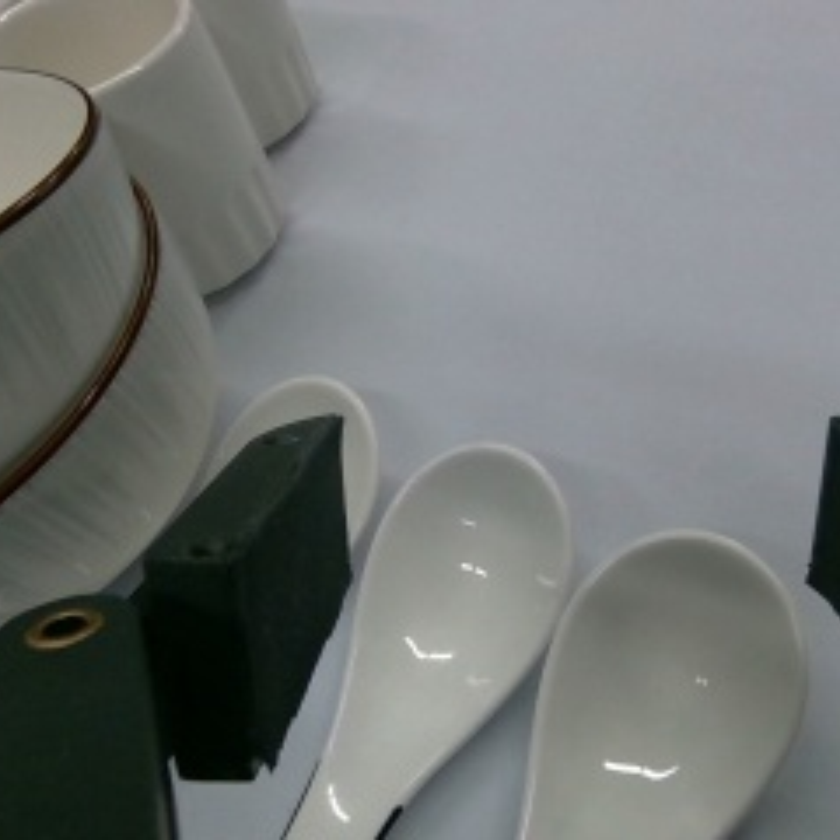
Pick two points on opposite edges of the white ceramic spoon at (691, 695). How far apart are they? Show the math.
Real size ≈ 4.4 cm
Edge pixels: (544, 676), (801, 710)
Size in pixels = sqrt((801 - 544)^2 + (710 - 676)^2) = 259 px
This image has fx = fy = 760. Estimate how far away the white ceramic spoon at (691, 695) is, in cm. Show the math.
Depth = focal length * real size / size in pixels = 760 * 4.4 / 259 = 12.9 cm
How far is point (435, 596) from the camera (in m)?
0.152
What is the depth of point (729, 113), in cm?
24.1
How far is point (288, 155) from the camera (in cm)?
26.2
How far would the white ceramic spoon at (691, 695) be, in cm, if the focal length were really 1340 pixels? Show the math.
Depth = focal length * real size / size in pixels = 1340 * 4.4 / 259 = 22.8 cm
